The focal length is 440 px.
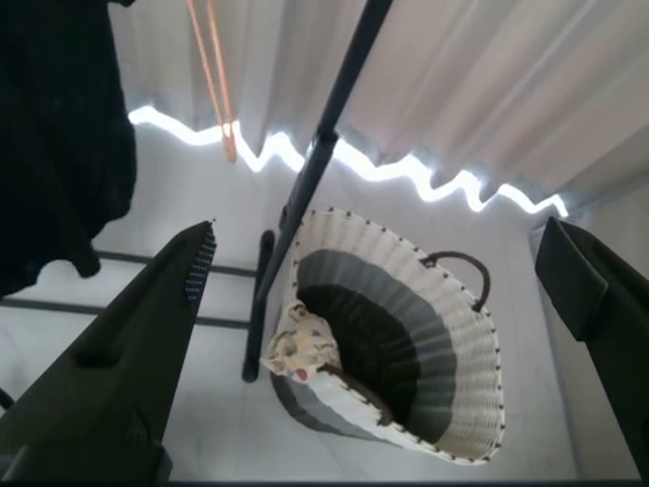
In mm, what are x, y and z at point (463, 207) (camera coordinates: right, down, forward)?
(473, -122, 1461)

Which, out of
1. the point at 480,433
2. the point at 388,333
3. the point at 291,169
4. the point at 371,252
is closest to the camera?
the point at 480,433

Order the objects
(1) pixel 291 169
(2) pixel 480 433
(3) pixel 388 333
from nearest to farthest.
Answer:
(2) pixel 480 433
(3) pixel 388 333
(1) pixel 291 169

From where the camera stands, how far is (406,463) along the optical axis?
111.4cm

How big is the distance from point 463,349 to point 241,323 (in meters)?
0.56

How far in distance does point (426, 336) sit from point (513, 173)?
0.63 m

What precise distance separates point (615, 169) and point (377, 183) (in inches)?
27.59

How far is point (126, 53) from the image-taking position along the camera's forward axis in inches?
42.86

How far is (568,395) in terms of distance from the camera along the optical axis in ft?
4.24

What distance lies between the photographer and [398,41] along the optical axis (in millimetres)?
953

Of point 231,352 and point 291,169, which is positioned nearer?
point 231,352

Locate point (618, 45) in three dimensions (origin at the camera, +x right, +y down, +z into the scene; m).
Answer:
(0.628, -0.423, 0.887)

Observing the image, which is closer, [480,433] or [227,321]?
[480,433]

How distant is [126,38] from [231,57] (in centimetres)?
25.0

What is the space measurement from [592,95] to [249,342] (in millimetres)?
1044

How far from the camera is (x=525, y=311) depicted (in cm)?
138.3

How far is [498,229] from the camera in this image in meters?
1.47

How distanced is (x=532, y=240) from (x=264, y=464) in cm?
112.3

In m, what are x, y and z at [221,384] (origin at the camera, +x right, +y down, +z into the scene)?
(-0.251, 0.345, 1.073)

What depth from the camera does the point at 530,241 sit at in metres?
1.49

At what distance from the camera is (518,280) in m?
1.42

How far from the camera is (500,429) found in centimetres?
74.2

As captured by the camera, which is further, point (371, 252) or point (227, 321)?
point (227, 321)
